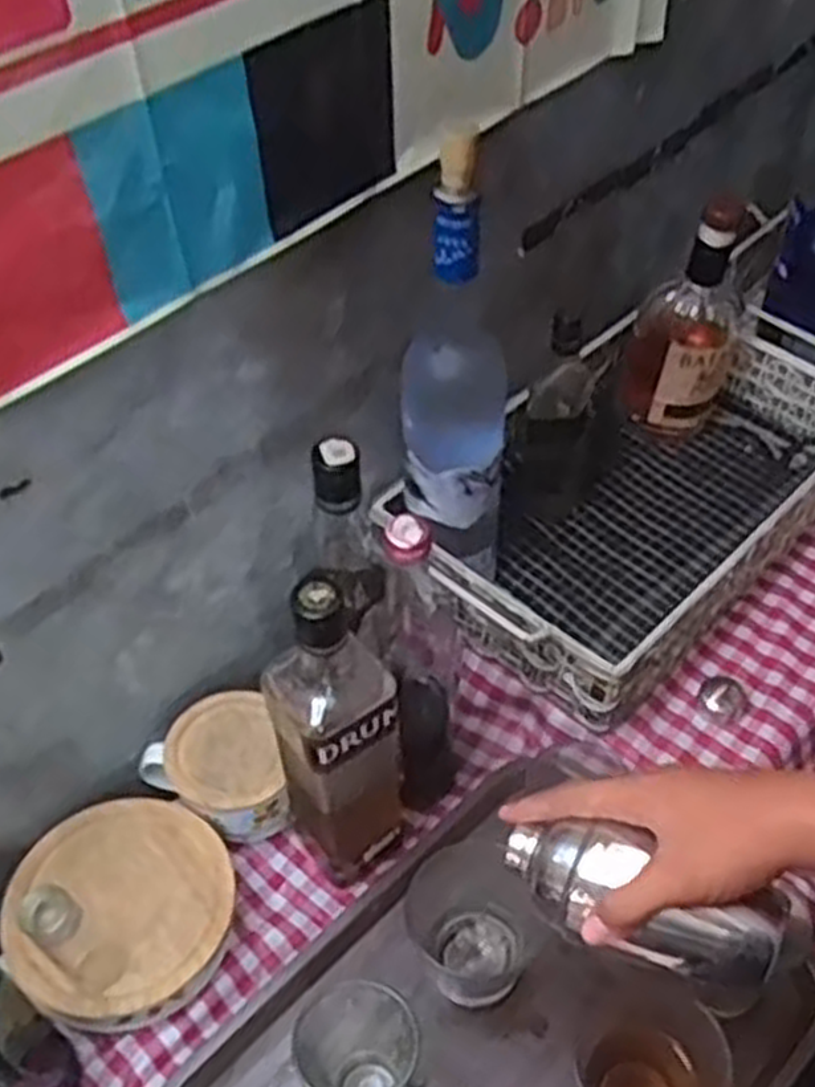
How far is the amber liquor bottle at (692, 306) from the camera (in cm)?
91.5
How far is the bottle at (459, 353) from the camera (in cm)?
72.5
